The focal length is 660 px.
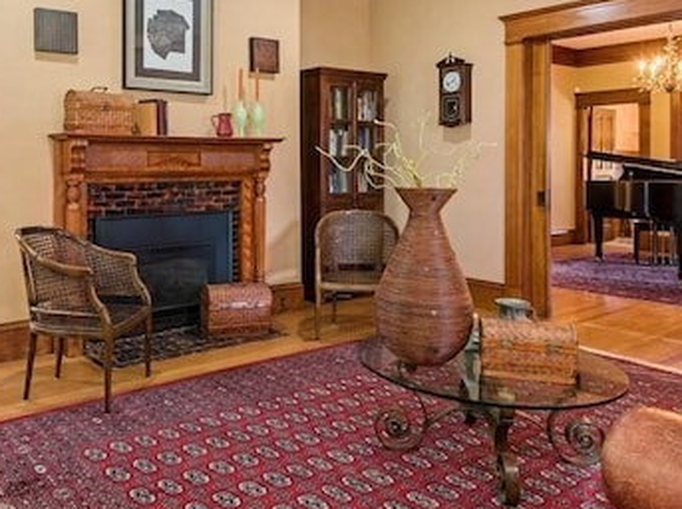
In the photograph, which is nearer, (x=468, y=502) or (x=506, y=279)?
(x=468, y=502)

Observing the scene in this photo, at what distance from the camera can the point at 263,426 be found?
2.97 m

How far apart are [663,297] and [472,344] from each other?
4230mm

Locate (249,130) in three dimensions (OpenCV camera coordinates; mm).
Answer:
(-694, -931, 4842)

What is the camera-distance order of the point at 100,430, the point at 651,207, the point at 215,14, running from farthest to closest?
the point at 651,207 → the point at 215,14 → the point at 100,430

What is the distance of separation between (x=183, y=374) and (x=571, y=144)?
820cm

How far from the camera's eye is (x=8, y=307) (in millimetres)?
3833

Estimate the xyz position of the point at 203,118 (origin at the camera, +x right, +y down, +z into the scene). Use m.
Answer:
(-1.01, -0.99, 4.67)

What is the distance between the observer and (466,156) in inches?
223

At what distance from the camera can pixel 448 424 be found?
309 cm

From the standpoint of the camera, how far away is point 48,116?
3876 mm

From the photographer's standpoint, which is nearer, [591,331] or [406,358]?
[406,358]

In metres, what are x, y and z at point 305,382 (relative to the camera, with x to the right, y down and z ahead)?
(-0.21, 0.69, 3.59)

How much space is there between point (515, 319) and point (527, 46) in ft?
10.9

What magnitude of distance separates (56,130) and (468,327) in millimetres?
2804

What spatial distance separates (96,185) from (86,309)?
3.99ft

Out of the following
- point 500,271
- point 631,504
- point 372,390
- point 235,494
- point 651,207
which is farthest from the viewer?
point 651,207

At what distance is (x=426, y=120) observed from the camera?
5919 mm

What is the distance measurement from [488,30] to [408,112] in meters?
0.99

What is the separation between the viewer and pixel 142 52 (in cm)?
426

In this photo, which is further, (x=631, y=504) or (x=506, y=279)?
(x=506, y=279)

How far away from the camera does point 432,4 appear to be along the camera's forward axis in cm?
580

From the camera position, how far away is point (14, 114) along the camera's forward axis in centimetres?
373
